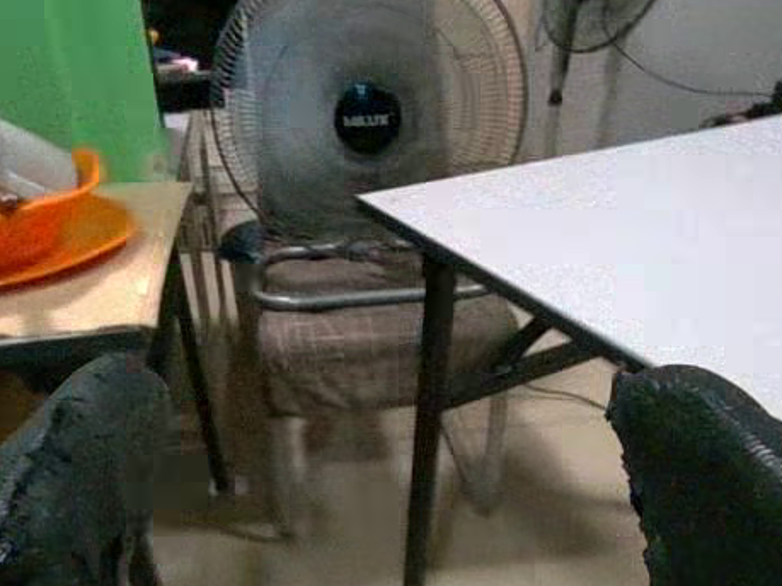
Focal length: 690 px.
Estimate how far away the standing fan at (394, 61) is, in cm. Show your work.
Real size: about 42.8 cm
Edge pixels: (221, 156), (502, 3)
Size in the image = sqrt((502 - 221)^2 + (156 - 3)^2) = 320 px
Distance = focal length * real size / size in the image = 690 * 42.8 / 320 = 92.3 cm
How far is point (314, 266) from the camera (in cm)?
110.3
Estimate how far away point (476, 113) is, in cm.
93.0
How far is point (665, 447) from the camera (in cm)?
8.5
